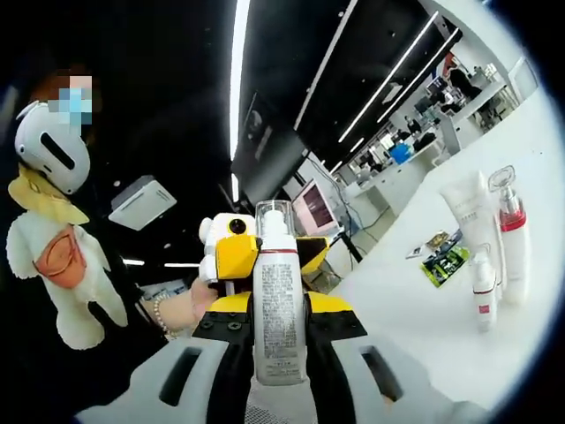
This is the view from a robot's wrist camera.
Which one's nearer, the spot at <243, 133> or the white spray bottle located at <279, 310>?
The white spray bottle located at <279, 310>.
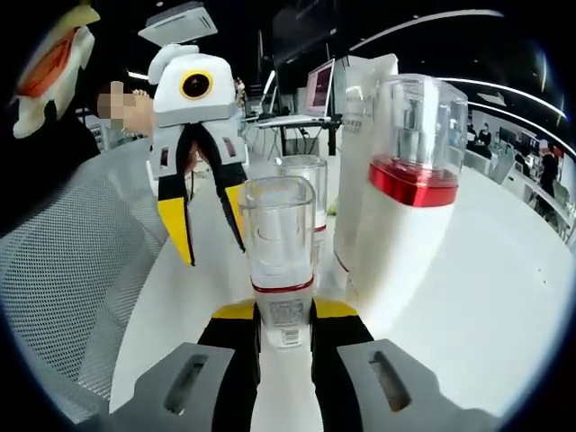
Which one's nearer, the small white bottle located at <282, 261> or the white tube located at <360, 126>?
The small white bottle.
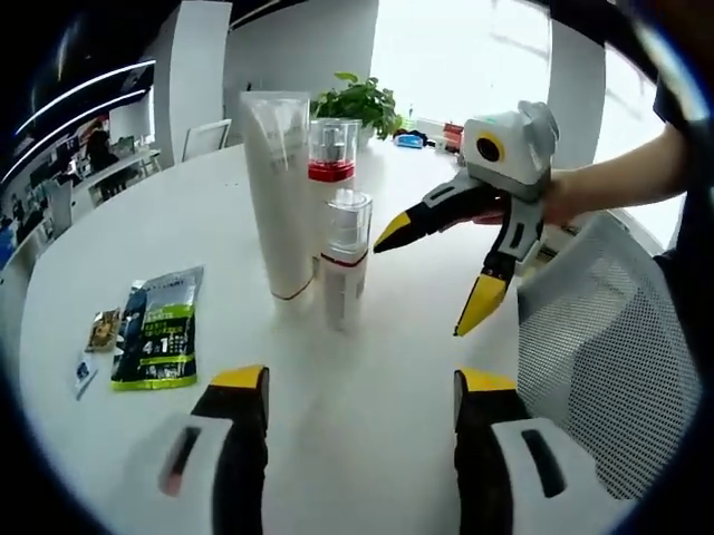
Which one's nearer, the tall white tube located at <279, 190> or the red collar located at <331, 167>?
The tall white tube.
